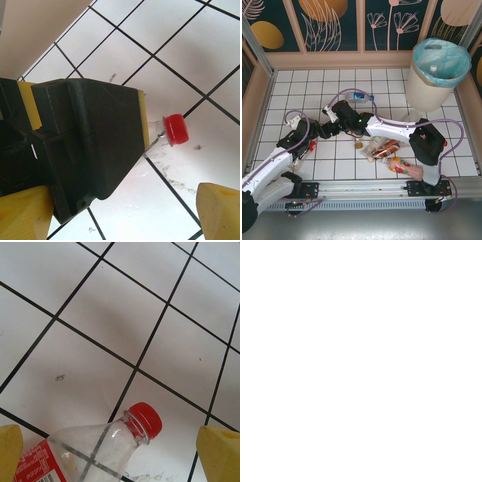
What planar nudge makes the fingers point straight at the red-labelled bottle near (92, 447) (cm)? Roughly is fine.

1 cm to the left; 8 cm down

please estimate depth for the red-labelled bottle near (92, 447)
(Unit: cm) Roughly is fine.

18 cm

